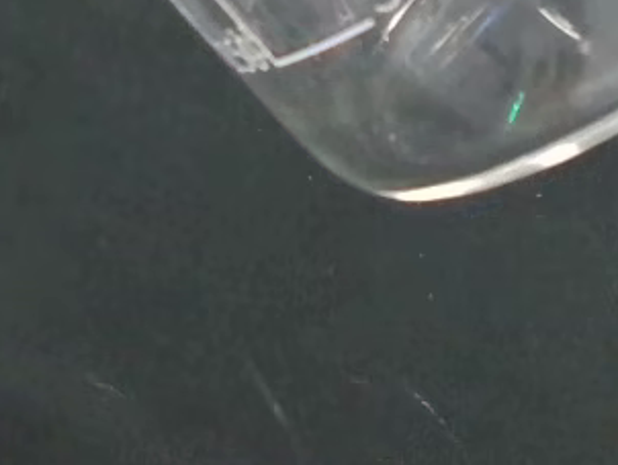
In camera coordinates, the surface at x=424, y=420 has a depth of 294 mm.
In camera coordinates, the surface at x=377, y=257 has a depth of 306 mm.
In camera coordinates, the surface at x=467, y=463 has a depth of 292 mm.
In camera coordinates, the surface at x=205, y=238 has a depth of 302 mm.
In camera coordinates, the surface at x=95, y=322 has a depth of 291 mm.
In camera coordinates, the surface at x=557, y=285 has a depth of 309 mm.
